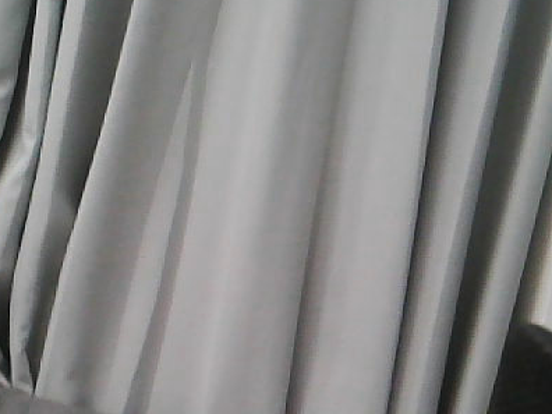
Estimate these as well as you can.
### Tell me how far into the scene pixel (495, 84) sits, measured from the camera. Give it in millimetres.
742 millimetres

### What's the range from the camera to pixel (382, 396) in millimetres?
779 millimetres

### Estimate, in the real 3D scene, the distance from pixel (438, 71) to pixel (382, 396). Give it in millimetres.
368 millimetres

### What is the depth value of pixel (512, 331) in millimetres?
775 millimetres

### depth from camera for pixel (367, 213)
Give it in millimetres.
777 millimetres

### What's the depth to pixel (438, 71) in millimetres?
762 millimetres

